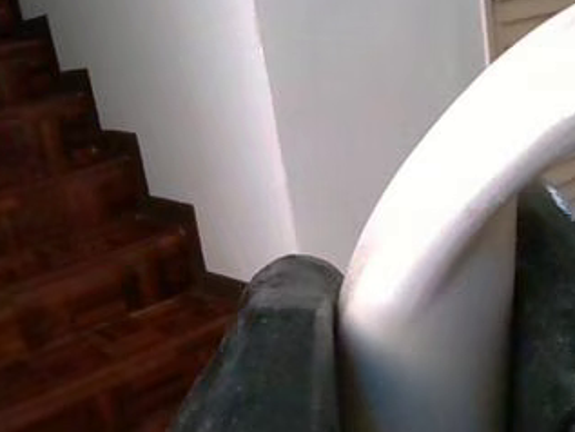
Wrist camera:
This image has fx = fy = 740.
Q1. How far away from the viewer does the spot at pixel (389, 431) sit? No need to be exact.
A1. Roughly 0.08 m from the viewpoint.

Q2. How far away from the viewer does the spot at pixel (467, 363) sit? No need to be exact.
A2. Roughly 0.07 m from the viewpoint.

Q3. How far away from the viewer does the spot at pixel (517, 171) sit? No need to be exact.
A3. Roughly 0.06 m from the viewpoint.

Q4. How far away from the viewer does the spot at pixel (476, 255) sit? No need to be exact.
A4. Roughly 0.07 m from the viewpoint.

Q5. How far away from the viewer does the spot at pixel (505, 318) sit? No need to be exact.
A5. Roughly 0.07 m from the viewpoint.

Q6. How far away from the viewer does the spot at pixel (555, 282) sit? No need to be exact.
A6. Roughly 0.07 m from the viewpoint.

